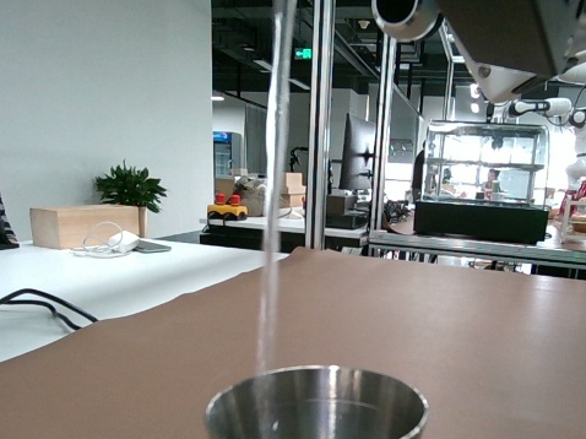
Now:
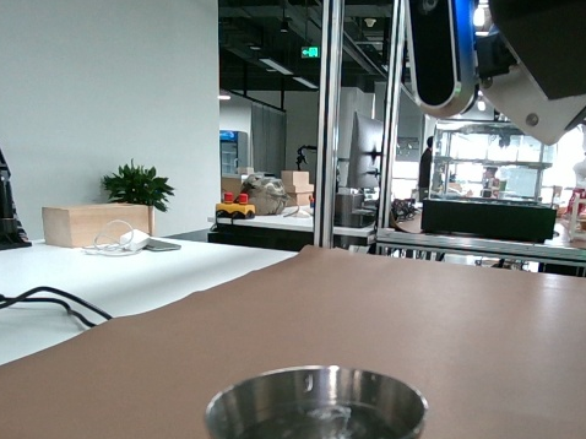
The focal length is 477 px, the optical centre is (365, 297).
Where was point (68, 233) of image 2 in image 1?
[56, 234]
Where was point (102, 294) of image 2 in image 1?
[88, 297]
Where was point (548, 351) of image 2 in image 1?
[539, 353]
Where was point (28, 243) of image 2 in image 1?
[16, 244]
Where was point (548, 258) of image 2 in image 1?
[540, 259]
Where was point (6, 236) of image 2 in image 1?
out of view
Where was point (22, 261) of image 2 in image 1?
[9, 263]
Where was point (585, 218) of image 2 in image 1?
[577, 220]
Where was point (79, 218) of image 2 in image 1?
[67, 220]
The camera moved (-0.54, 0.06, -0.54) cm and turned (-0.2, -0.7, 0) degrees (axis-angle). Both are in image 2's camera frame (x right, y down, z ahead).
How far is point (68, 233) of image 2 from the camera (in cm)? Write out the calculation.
Match in image 1: (56, 234)
Lens distortion: small
With the camera's turn undone = (56, 234) rotated by (0.2, 0.7, 0) degrees = (64, 233)
Shift in x = 64 - 68 = -4 px, too small to triangulate
Estimated depth: about 113.2 cm
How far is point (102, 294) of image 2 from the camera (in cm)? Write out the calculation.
Match in image 1: (88, 297)
Lens distortion: small
With the camera's turn undone = (88, 297) rotated by (0.2, 0.7, 0) degrees = (96, 295)
Shift in x = 96 - 102 = -6 px, too small to triangulate
Estimated depth: about 77.3 cm
